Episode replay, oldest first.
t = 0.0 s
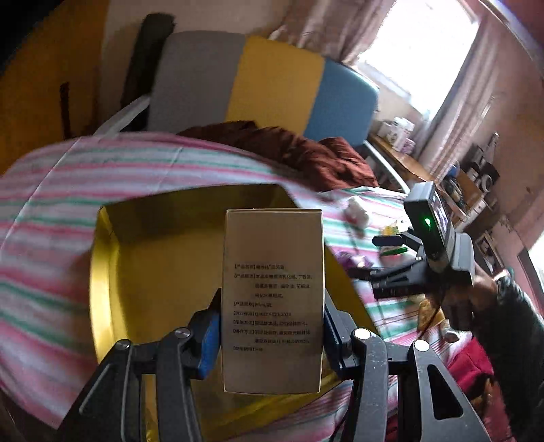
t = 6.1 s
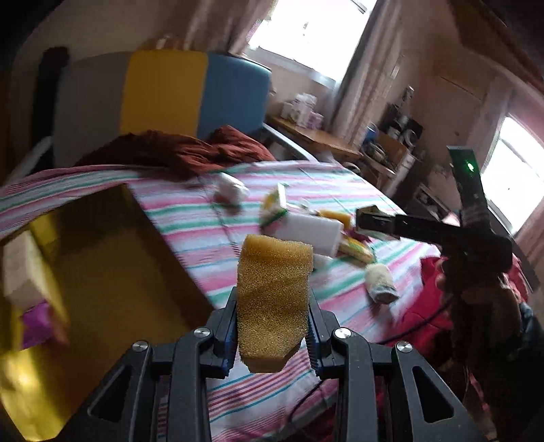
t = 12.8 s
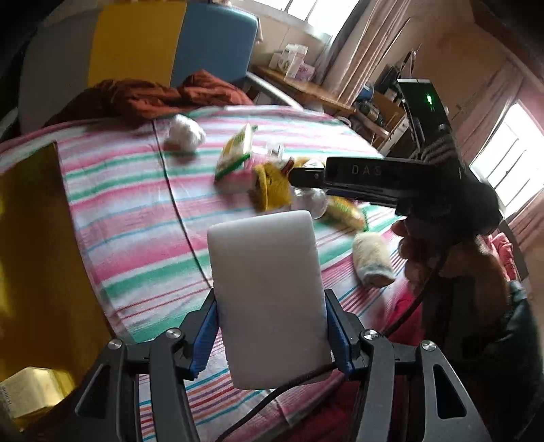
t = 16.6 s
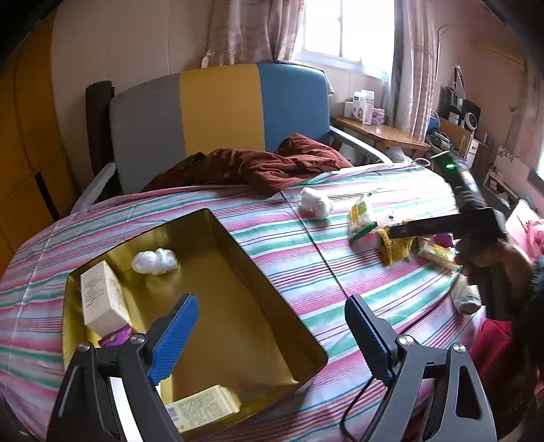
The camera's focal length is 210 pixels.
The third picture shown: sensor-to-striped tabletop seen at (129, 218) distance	7.3in
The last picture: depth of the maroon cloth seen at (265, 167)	17.7in
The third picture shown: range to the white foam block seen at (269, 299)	3.9in
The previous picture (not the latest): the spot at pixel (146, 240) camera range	7.1in
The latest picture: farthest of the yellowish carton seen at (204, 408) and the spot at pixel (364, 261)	the spot at pixel (364, 261)
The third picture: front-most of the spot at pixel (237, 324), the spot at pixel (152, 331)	the spot at pixel (237, 324)
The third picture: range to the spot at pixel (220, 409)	4.7in
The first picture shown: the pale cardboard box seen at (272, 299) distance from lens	3.8in
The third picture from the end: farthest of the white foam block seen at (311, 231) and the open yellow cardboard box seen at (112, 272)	the white foam block
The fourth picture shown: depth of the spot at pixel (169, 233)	12.2in
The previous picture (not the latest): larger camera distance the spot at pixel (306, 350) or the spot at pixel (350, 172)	the spot at pixel (350, 172)
